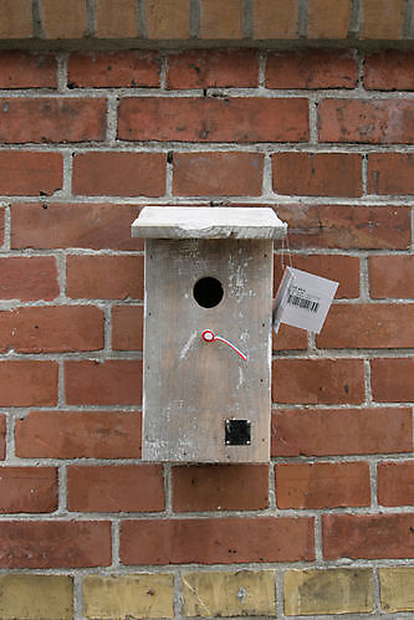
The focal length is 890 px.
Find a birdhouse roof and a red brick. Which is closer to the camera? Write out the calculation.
Birdhouse roof: pixel (208, 223), depth ≈ 91.9 cm
Red brick: pixel (215, 539), depth ≈ 107.3 cm
Compare the depths: 91.9 < 107.3
Closer: birdhouse roof
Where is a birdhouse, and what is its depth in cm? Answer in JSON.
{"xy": [207, 333], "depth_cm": 93.8}
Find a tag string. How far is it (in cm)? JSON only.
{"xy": [286, 251], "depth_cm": 107.4}
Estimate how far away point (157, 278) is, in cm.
94.9
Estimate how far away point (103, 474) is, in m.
1.07
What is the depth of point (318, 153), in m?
1.07
